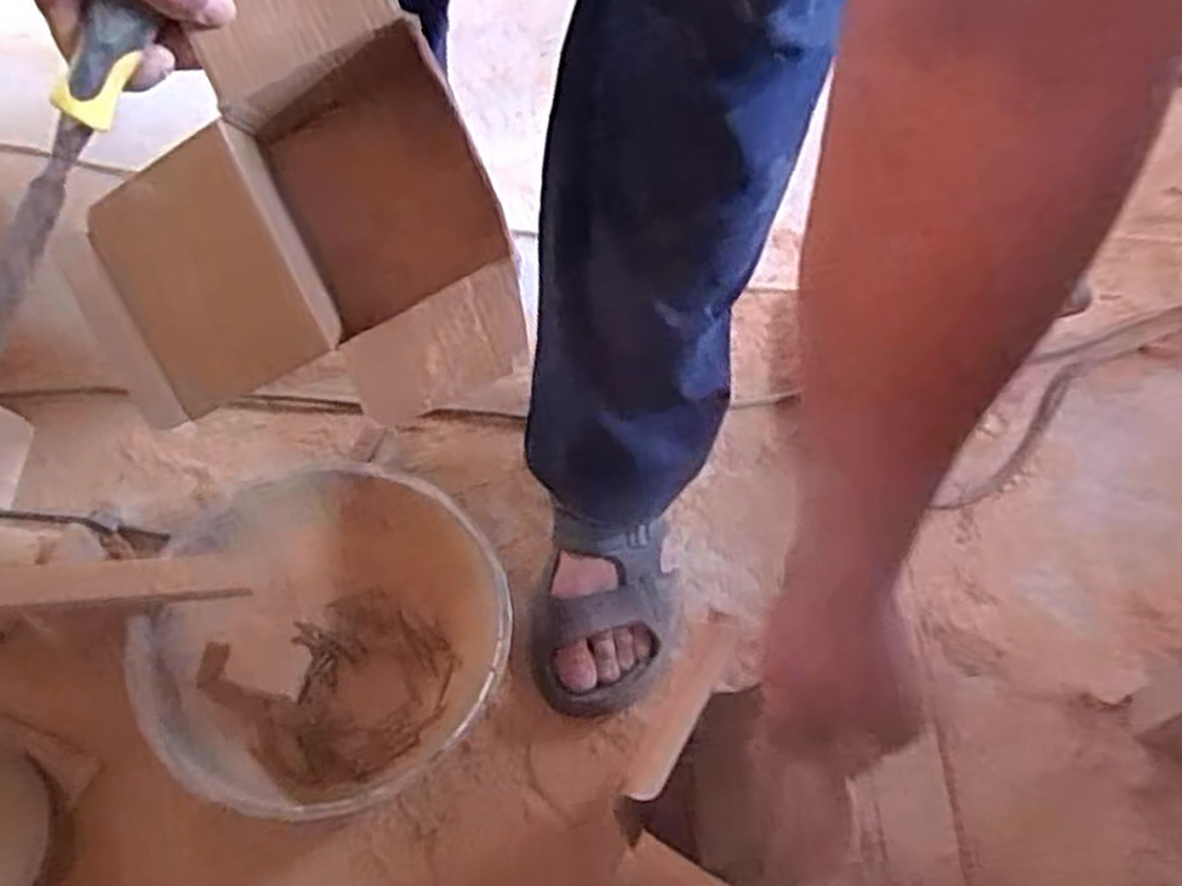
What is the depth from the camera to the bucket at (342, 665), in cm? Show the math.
Edge pixels: (124, 641), (513, 641)
True span across the view: about 29.4 cm
Span in pixels = 513 - 124 = 389 px
Focal length: about 940 px
Depth = focal length * true span / span in pixels = 940 * 29.4 / 389 = 71.0 cm
